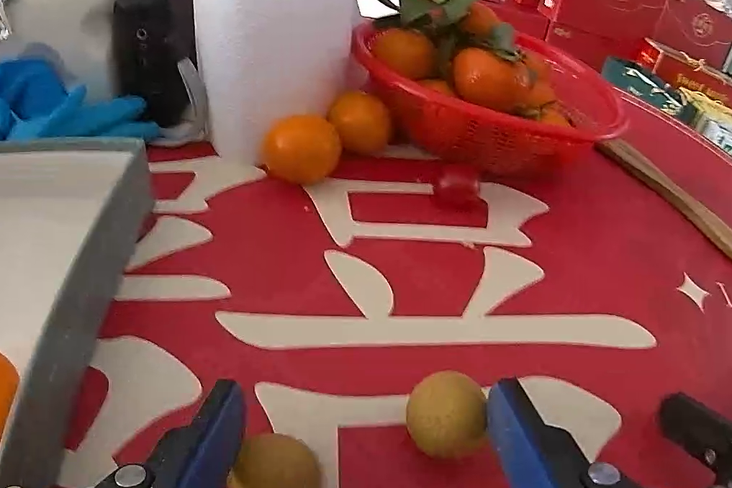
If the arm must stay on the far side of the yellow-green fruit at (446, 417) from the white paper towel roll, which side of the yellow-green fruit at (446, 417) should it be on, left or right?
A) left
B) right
B)
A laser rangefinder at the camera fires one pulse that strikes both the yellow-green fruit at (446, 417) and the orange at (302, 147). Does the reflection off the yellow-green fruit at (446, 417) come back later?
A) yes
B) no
B)
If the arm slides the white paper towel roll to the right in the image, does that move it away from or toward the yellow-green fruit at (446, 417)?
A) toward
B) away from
A)
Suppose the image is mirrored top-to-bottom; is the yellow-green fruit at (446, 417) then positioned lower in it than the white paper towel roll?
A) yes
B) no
B)
